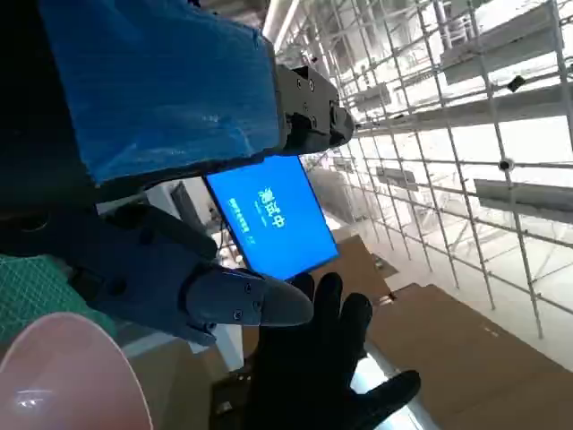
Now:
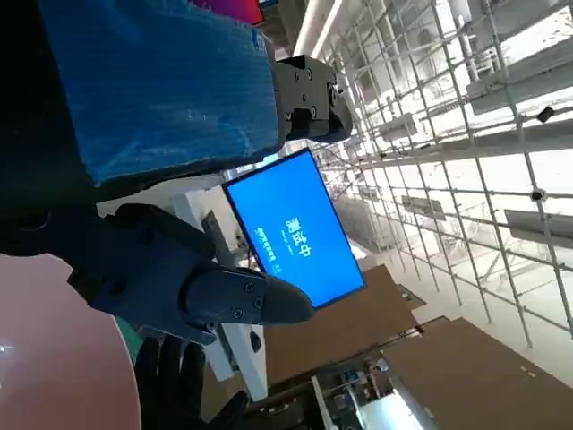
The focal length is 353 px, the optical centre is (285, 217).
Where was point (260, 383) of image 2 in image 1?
[236, 354]
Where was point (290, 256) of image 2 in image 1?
[263, 227]
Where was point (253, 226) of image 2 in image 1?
[226, 197]
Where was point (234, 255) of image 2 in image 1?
[206, 228]
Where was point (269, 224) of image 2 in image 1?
[241, 195]
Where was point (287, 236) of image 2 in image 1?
[260, 206]
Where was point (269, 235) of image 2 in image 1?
[241, 205]
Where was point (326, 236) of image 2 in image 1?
[300, 207]
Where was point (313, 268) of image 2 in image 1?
[287, 239]
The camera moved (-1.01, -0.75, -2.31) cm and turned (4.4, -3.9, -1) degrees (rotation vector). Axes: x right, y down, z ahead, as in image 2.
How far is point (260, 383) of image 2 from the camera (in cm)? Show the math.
Same point in image 1: (236, 354)
Lens distortion: small
With the camera's turn undone = (236, 354) rotated by (-4.4, 3.9, 1) degrees = (256, 384)
Disparity in x = 256 - 260 = -4 px, too small to triangulate
Depth: about 108.2 cm
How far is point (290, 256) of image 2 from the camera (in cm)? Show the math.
Same point in image 1: (263, 227)
Lens distortion: small
With the camera's turn undone = (263, 227) rotated by (-4.4, 3.9, 1) degrees = (287, 254)
Disparity in x = 287 - 290 = -3 px, too small to triangulate
Depth: about 126.4 cm
